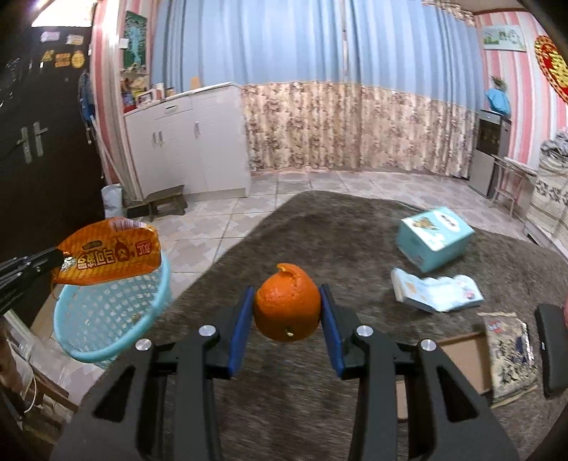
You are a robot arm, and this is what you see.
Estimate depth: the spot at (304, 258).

Roughly 11.5 in from the viewpoint.

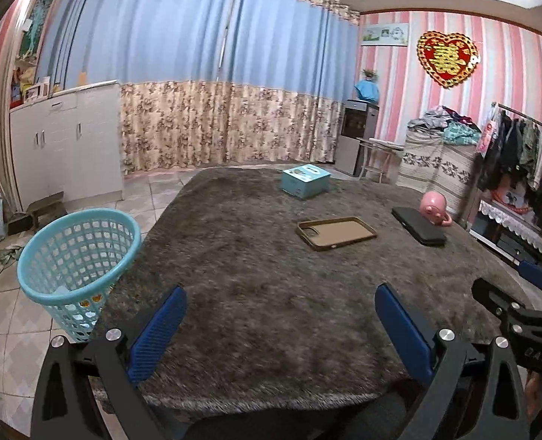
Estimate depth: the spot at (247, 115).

Roughly 95.8 in from the viewpoint.

